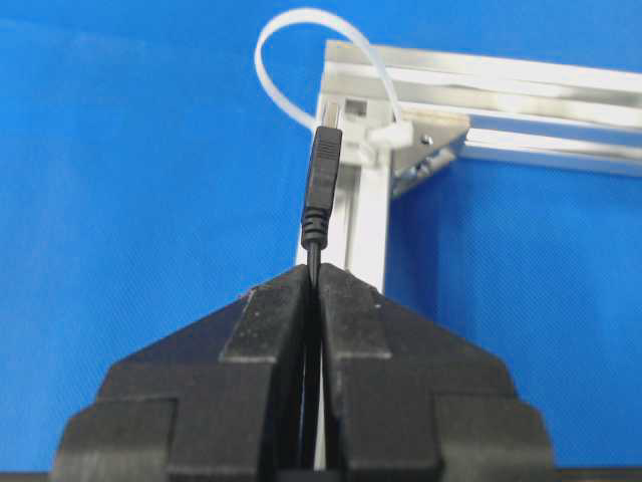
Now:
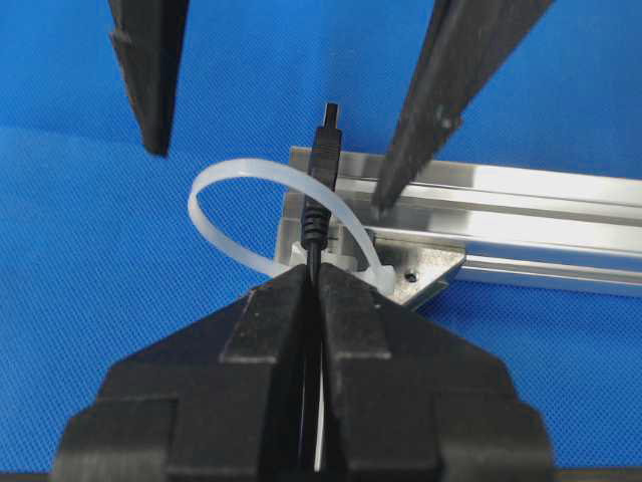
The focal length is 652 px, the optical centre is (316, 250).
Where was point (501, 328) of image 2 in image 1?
[500, 198]
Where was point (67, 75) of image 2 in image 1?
out of view
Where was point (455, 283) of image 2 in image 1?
[463, 162]
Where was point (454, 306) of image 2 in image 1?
[461, 180]
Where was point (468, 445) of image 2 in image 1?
on the gripper
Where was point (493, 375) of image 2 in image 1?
on the gripper
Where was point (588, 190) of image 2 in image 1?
[578, 76]
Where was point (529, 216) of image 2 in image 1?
[526, 96]
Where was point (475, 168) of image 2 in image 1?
[482, 57]
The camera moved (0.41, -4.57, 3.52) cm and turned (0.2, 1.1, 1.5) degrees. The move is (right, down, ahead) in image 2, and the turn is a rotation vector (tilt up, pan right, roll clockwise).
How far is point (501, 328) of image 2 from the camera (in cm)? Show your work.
Same point in image 1: (500, 198)
Lens distortion: small
With the camera's turn undone = (500, 198) rotated by (-0.2, -1.1, -1.5) degrees = (485, 196)
Shift in y = 196 - 328 = -132 px
Pixels from centre = 196 - 250 = -54 px
Depth = (focal length * move down - pixels from centre * move ahead) / shift = (652 * (-4.57) - (-54) * 3.52) / (-132) = (-2979.64 - (-190.08)) / (-132) = -2789.56 / (-132) = 21.1 cm
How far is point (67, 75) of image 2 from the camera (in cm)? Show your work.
Same point in image 1: out of view, so can't triangulate
Depth by eye ~ 25.7 cm
